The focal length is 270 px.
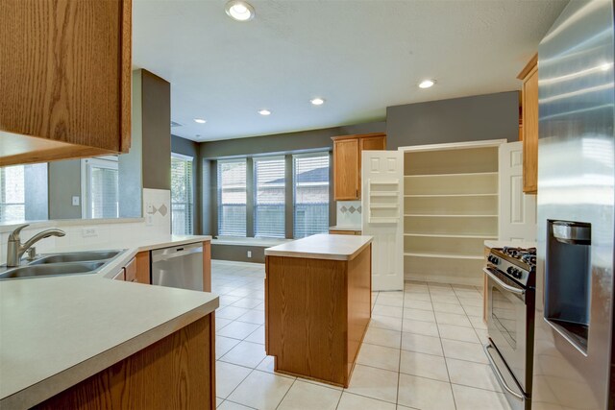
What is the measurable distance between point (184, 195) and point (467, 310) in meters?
5.46

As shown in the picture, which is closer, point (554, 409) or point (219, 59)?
point (554, 409)

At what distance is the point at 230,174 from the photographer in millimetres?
6113

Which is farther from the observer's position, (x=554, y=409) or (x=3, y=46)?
(x=554, y=409)

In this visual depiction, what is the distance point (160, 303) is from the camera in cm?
89

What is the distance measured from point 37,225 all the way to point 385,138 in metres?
4.14

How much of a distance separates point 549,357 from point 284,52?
286 cm

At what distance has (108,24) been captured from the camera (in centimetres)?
59

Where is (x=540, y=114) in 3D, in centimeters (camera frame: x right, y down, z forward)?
(108, -42, 125)

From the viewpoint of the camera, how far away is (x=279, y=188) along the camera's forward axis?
5723 mm

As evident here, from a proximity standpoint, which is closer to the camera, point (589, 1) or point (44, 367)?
point (44, 367)

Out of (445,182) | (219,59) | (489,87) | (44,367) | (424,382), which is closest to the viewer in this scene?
(44,367)

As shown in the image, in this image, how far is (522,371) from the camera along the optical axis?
5.07 ft

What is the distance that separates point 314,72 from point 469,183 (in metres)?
3.02

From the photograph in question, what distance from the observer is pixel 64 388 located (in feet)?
1.73

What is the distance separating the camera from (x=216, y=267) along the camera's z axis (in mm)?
5480

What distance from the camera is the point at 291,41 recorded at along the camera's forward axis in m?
2.42

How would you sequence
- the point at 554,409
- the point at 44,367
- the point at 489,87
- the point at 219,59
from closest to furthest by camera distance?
1. the point at 44,367
2. the point at 554,409
3. the point at 219,59
4. the point at 489,87

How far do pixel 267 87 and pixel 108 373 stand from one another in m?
3.30

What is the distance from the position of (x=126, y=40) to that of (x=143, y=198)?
8.71 feet

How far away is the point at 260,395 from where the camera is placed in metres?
1.80

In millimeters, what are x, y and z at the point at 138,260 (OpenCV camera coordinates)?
(-1348, 446, 2152)

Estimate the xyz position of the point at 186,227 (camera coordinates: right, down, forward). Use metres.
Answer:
(-2.62, 0.48, 5.84)
